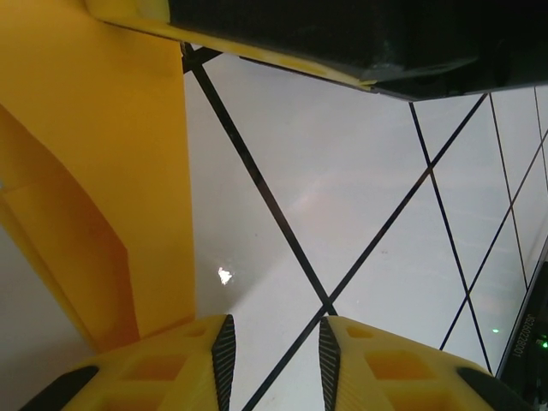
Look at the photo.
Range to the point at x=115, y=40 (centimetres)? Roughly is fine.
8 cm

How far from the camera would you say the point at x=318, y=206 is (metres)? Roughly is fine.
0.13 m

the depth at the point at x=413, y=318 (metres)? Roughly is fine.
0.18 m

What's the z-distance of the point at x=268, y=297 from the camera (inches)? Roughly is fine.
5 in

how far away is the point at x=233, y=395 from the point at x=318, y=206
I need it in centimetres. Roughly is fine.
7 cm

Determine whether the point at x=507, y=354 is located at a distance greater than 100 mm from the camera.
yes

